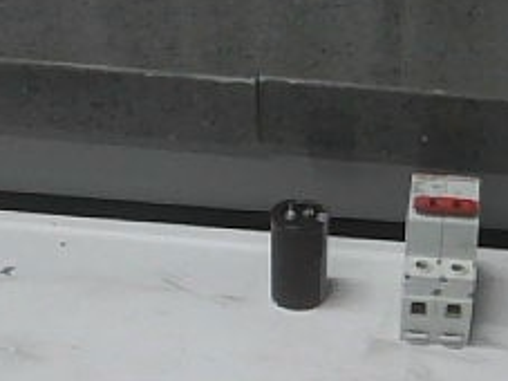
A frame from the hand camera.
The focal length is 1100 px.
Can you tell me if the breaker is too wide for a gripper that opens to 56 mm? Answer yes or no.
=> no
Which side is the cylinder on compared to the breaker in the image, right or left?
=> left
